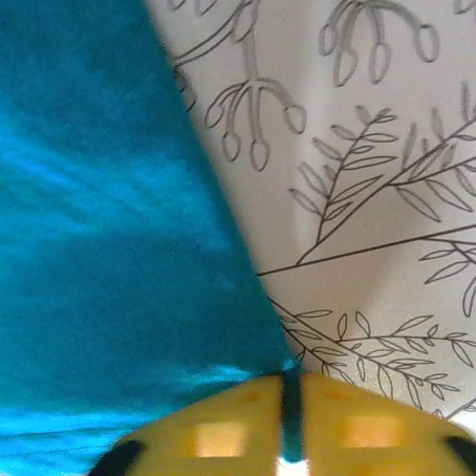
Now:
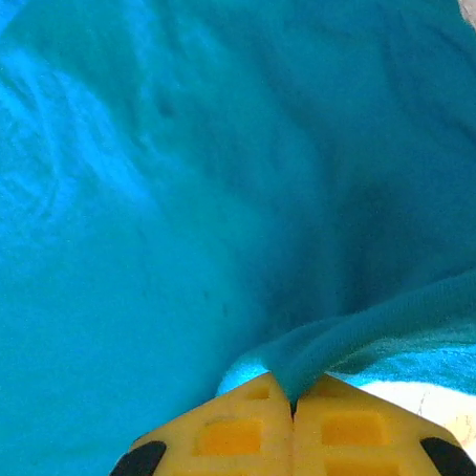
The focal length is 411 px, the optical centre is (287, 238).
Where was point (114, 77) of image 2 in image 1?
out of view
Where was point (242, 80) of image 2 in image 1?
out of view
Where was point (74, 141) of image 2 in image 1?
out of view
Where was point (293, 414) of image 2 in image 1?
on the gripper
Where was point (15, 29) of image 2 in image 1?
out of view
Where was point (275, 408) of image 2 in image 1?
on the gripper
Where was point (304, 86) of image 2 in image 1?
out of view
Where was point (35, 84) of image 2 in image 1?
out of view
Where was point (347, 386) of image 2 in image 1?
on the gripper
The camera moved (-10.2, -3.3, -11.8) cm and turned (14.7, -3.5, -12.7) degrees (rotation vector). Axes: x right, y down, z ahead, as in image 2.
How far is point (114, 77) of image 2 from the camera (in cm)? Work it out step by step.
Match in image 1: out of view, so can't triangulate
Estimated depth ≈ 23.7 cm
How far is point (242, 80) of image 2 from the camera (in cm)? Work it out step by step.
Match in image 1: out of view, so can't triangulate
Estimated depth ≈ 21.7 cm
